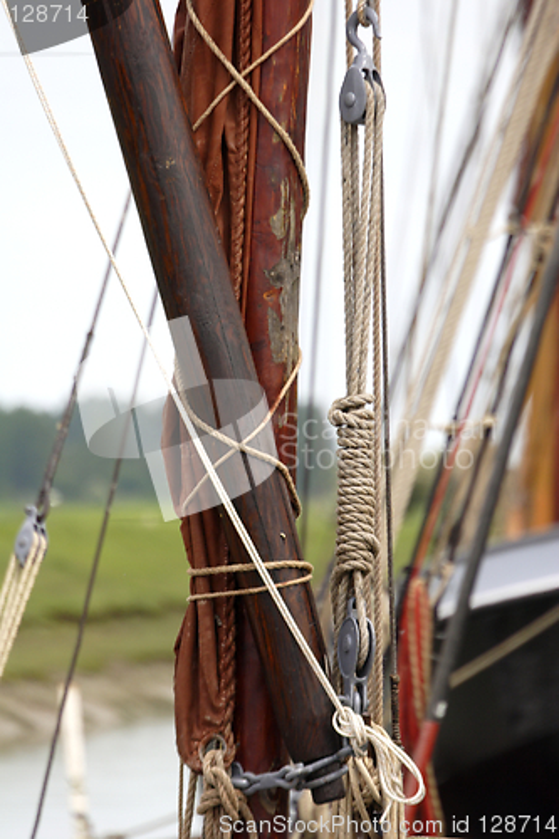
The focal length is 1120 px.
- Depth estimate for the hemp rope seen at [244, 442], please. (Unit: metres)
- ~2.18 m
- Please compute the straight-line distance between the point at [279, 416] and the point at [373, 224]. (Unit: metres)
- ~0.45 m
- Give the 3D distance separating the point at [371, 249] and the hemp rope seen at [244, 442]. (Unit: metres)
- ~0.51 m
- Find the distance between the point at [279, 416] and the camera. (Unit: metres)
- ~2.31 m
